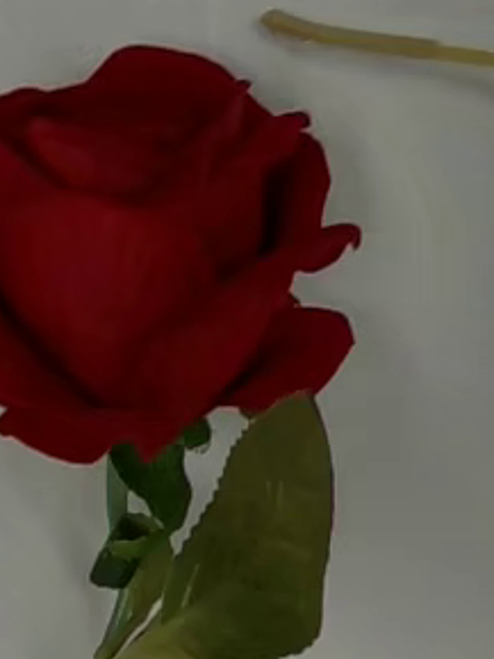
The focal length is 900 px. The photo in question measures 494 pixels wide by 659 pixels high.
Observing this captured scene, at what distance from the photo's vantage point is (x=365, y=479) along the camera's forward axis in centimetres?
23.7

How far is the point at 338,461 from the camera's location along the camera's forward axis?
0.234m

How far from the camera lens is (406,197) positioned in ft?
0.704

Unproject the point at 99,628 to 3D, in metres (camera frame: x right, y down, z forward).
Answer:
(-0.040, 0.081, 0.239)

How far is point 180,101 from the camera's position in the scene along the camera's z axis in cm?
19.0

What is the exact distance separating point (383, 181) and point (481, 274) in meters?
0.036

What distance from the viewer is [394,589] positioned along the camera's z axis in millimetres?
250

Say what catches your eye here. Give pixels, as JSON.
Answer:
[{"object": "rose", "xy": [114, 247]}]

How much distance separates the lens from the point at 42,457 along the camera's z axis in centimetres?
22.2

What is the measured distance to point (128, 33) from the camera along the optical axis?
194 millimetres

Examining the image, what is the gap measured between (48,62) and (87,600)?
13.5 cm

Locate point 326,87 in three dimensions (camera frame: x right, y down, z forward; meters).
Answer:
(0.018, -0.054, 0.204)

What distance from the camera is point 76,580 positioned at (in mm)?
234

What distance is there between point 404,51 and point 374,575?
139mm

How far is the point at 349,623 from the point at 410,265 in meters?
0.105
